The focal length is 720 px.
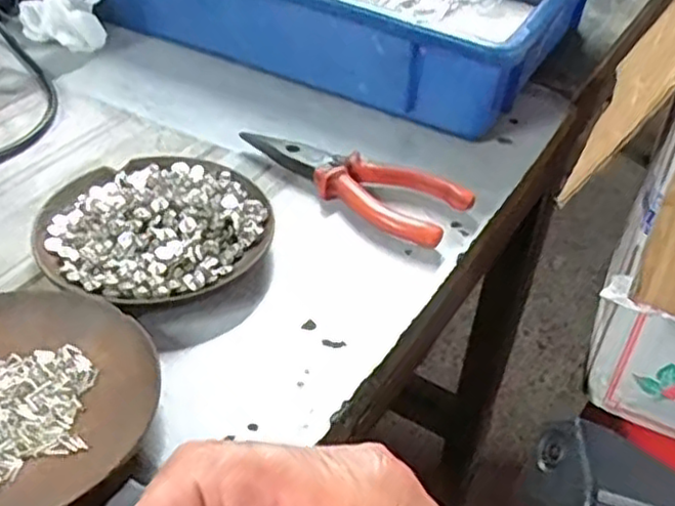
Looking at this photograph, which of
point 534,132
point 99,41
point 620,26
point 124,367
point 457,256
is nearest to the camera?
point 124,367

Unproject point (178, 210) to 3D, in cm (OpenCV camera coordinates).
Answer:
(-7.9, -2.1, 36.5)

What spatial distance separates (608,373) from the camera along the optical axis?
1.515 feet

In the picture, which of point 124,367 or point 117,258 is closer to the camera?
point 124,367

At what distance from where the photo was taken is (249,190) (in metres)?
0.40

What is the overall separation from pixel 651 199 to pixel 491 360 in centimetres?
38.9

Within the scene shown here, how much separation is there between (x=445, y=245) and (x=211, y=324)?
135 millimetres

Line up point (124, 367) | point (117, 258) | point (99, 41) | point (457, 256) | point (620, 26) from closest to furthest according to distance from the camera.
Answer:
1. point (124, 367)
2. point (117, 258)
3. point (457, 256)
4. point (99, 41)
5. point (620, 26)

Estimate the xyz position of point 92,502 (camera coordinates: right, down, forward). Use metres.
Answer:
(-0.088, 0.090, 0.266)

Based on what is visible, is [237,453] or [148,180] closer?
[237,453]

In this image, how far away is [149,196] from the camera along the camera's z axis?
1.219 feet

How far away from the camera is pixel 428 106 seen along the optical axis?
1.569 feet

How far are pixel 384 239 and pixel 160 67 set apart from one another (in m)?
0.24

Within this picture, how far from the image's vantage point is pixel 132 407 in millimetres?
283

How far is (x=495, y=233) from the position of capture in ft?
1.37

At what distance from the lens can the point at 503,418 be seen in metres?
1.10

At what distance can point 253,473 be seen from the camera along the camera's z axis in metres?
0.16

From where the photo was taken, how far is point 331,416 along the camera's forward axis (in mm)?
303

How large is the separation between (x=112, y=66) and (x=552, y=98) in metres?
0.33

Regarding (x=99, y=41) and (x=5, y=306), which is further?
(x=99, y=41)

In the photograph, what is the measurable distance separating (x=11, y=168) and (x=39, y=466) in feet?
0.71

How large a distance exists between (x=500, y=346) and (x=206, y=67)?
15.94 inches

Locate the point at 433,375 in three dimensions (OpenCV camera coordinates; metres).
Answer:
(0.169, 0.214, 1.258)
